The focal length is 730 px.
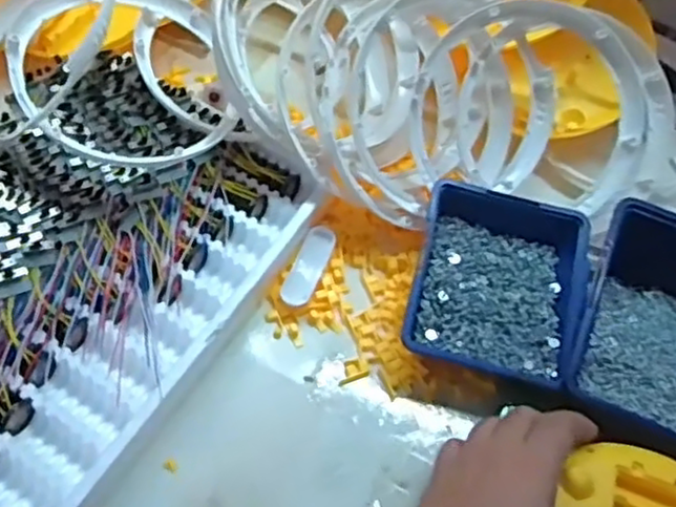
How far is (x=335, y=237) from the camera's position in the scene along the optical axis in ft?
1.889

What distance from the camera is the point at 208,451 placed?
1.639 feet

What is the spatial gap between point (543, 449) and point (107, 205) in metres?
0.345

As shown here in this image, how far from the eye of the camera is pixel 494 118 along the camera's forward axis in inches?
24.55

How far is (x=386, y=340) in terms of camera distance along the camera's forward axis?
55.1 centimetres

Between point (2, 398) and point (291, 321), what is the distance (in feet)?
0.678

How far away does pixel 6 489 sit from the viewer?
45.9 centimetres

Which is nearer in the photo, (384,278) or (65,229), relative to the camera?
(65,229)

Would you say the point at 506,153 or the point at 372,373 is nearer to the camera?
the point at 372,373

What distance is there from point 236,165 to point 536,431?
300 mm

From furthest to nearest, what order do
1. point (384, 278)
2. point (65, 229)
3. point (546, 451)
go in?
point (384, 278), point (65, 229), point (546, 451)

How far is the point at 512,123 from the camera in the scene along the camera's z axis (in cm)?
62.3

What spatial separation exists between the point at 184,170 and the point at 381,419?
0.242 meters

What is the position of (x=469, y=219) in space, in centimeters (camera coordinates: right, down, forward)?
(10.3, -2.7, 57.5)

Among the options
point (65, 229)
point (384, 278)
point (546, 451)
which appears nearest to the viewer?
point (546, 451)

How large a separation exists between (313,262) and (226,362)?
0.101 metres

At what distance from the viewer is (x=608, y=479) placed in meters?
0.470

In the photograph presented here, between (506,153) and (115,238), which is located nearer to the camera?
(115,238)

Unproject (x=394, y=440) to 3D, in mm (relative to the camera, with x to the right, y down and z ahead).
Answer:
(39, 130, 517)

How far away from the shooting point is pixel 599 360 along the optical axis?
520 mm

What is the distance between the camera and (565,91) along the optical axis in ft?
2.173

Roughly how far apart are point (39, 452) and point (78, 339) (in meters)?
0.077

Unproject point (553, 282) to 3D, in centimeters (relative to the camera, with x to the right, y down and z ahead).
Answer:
(16.1, 2.2, 55.8)
